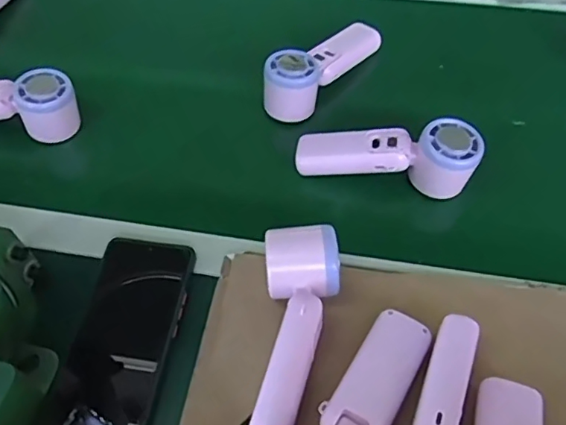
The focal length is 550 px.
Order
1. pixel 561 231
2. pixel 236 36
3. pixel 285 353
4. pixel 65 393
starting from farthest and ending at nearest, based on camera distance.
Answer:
1. pixel 561 231
2. pixel 236 36
3. pixel 65 393
4. pixel 285 353

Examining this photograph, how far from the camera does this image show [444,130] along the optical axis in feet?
1.663

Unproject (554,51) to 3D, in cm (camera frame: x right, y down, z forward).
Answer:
(31.7, -18.7, 64.6)

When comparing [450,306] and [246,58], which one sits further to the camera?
[246,58]

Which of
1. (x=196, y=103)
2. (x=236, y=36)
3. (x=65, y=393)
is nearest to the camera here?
(x=65, y=393)

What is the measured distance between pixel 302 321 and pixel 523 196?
83.7 centimetres

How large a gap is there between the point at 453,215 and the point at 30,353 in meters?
0.404

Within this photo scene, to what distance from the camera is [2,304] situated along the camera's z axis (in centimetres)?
40.5

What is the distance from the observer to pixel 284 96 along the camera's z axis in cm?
55.7

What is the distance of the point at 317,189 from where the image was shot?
546 millimetres

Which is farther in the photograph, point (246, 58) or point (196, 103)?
point (246, 58)

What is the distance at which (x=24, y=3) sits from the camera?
72.9 centimetres

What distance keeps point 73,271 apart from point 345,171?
25.9cm

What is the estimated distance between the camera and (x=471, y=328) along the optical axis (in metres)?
0.393

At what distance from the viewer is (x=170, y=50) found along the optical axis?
0.727 m

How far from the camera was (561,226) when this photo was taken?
1.214 m

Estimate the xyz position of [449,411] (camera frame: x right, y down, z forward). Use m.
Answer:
(0.108, 0.129, 0.358)

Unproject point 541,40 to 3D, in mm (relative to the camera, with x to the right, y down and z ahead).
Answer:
(303, -201, 647)

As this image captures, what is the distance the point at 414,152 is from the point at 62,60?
484 millimetres

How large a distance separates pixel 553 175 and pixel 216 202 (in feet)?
2.225

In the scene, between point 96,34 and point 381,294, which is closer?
point 381,294

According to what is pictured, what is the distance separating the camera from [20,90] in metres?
0.541

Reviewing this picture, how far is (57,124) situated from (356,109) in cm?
31.6
